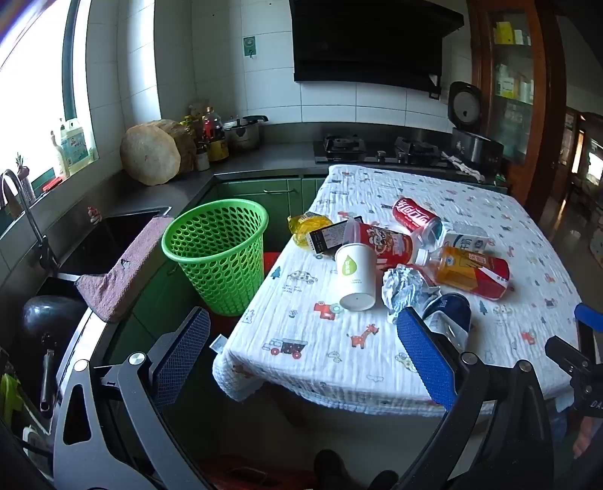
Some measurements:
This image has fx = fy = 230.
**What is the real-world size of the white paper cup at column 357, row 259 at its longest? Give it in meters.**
0.102m

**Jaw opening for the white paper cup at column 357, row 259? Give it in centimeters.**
5.5cm

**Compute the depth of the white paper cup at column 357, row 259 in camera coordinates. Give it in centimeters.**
33.3cm

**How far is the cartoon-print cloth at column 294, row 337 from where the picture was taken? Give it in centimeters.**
30.2cm

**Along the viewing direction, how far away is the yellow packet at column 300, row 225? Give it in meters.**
0.441m

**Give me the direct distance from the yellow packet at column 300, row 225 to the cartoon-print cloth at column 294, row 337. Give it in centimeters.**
21.5cm

